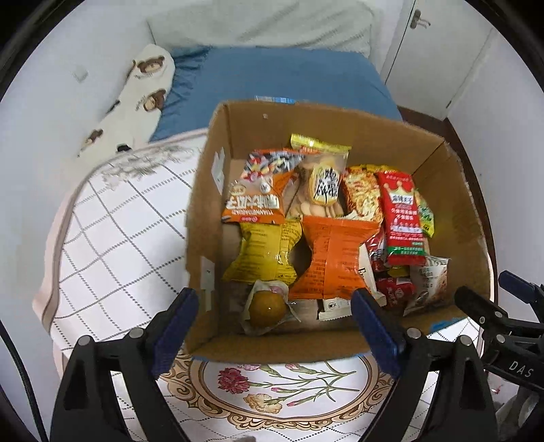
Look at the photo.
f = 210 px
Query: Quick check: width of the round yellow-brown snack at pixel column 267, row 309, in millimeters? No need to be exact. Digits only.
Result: 39
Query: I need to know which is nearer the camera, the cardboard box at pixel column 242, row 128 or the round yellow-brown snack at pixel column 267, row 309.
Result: round yellow-brown snack
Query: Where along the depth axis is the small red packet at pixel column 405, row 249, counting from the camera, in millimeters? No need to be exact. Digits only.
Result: 210
